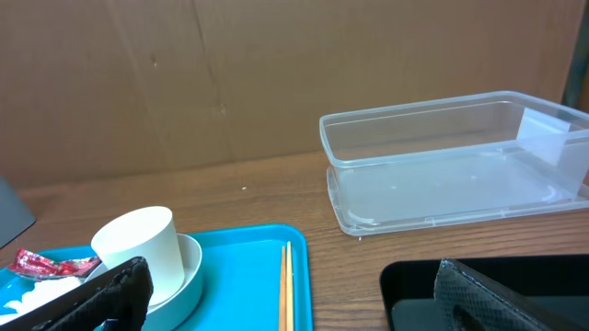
The red wrapper @ (33, 267) should sit in the middle of the final image. Adding canvas is not allowed, only trimming: which side, left or right?
A) left
B) right
Answer: B
Which side of the red wrapper @ (33, 267) is its far side from the gripper, right or left, as the camera sees it?
A) left
B) right
Answer: A
To move the bowl @ (168, 313) toward the middle of the image, do I slide it right or left?
A) right
B) left
Answer: A
Nudging the bowl @ (168, 313) so it sits nearer the image's vertical centre line means moving it which way, left or right?
A) right
B) left
Answer: A
